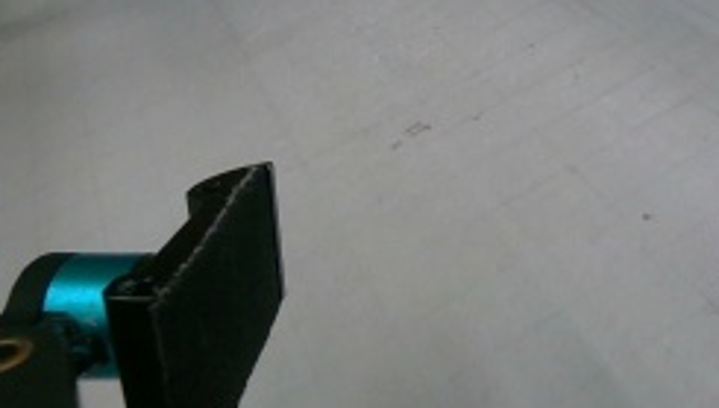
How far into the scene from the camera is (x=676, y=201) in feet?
0.562

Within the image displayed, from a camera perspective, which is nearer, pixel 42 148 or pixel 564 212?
pixel 564 212

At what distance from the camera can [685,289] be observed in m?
0.155

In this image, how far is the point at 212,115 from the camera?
10.31 inches

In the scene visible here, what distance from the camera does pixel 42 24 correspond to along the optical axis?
0.364m

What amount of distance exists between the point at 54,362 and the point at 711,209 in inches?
6.36

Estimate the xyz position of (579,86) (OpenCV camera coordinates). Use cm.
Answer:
(7.6, -4.1, 21.1)

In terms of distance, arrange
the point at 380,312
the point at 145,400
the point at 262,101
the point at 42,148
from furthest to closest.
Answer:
the point at 42,148, the point at 262,101, the point at 380,312, the point at 145,400

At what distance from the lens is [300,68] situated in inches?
10.46

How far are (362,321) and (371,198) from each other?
4.5 cm

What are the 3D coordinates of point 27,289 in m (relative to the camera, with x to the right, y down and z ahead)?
(-0.040, 0.010, 0.083)

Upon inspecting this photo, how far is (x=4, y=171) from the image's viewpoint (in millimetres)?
279

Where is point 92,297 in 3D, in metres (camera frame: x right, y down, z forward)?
(-0.031, 0.011, 0.081)

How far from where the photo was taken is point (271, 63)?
0.902 ft

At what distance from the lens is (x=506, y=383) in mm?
155

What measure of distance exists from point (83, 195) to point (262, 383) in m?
0.121

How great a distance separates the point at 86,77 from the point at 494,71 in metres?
0.194

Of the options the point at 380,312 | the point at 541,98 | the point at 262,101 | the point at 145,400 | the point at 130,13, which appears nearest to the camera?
the point at 145,400

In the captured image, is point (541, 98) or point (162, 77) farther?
point (162, 77)

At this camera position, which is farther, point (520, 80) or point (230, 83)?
point (230, 83)

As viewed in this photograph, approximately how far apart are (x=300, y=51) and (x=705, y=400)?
0.203 m

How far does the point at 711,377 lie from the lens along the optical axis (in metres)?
0.139

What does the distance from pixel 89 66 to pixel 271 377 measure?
0.208 meters
